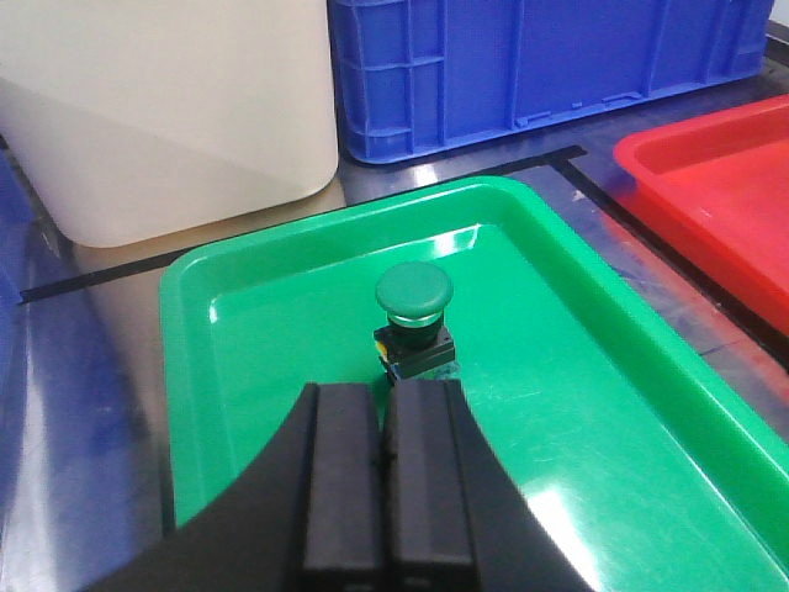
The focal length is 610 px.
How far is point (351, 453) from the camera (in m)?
0.091
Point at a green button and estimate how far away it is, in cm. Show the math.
Position in the image: (414, 290)
Endpoints: (376, 290), (453, 290)
Size in pixels = 453 − 376 = 77 px
True size ≈ 3.7 cm
Depth = focal length × true size ÷ size in pixels = 610 × 3.7 ÷ 77 = 29.3 cm
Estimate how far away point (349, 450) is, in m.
0.091
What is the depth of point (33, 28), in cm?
35.3
